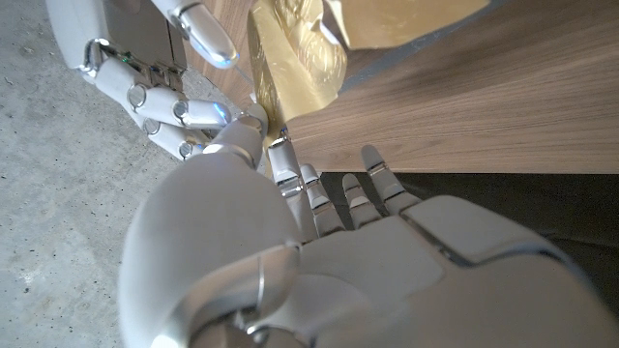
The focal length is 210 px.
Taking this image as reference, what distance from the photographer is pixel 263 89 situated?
124mm

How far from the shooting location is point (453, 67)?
0.907ft

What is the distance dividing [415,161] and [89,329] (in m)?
0.999

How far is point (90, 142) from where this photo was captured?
61.1cm

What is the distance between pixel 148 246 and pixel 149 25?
0.208 metres

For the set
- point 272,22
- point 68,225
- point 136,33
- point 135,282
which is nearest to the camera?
point 135,282

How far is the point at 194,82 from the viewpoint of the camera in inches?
28.81

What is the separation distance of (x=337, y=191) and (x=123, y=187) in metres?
0.670

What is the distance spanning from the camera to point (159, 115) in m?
0.137

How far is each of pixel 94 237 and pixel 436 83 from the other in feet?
2.982

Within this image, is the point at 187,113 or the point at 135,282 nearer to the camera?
the point at 135,282

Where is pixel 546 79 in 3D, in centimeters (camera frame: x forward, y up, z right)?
(23.4, 10.0, 26.3)

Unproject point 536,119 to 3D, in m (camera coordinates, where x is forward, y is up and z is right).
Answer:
(0.271, 0.070, 0.291)

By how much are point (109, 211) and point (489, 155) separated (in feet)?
3.074

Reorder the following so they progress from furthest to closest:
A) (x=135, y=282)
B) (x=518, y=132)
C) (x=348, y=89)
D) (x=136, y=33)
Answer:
(x=348, y=89)
(x=518, y=132)
(x=136, y=33)
(x=135, y=282)

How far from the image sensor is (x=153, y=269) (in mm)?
43

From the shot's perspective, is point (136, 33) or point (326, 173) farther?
point (326, 173)

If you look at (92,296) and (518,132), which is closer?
(518,132)

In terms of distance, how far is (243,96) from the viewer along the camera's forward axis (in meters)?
0.689

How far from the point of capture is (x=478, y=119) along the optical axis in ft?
1.027

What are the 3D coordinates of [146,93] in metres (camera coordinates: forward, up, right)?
(0.137, 0.051, -0.101)

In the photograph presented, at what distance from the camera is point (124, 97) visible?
140mm

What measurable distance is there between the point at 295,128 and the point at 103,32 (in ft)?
1.760
